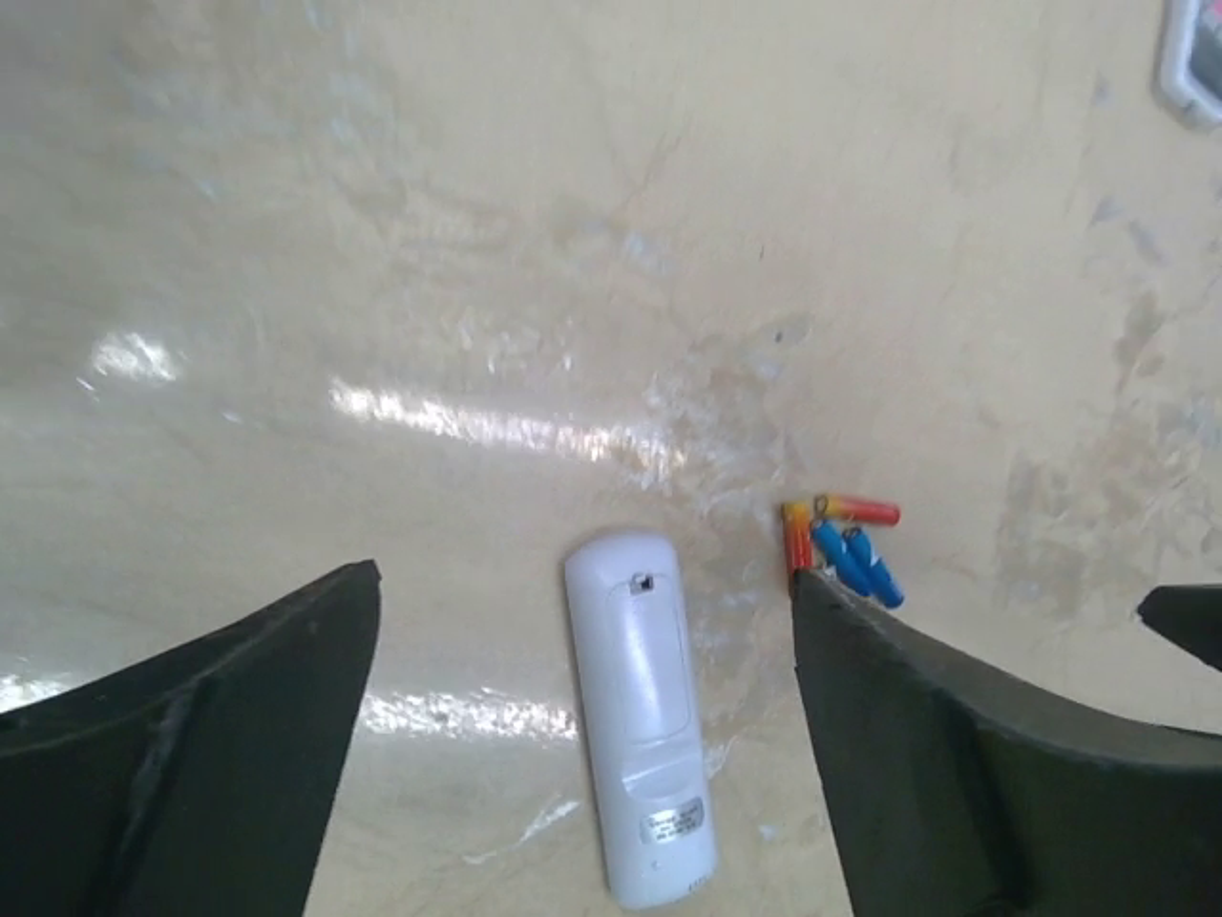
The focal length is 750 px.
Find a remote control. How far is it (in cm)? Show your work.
Pixel: (646, 736)
Opposite edges: (583, 726), (697, 711)
Apparent size = √((697 - 583)² + (726 - 711)²) = 115 px
Real size ≈ 4.4 cm
Depth = focal length · real size / apparent size = 750 · 4.4 / 115 = 28.7 cm
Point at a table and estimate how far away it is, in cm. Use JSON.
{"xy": [382, 230], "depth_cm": 26.5}
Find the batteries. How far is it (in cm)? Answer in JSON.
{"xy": [841, 545], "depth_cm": 33.2}
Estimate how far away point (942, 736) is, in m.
0.08
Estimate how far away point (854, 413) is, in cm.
35.0
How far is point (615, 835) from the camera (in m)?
0.28
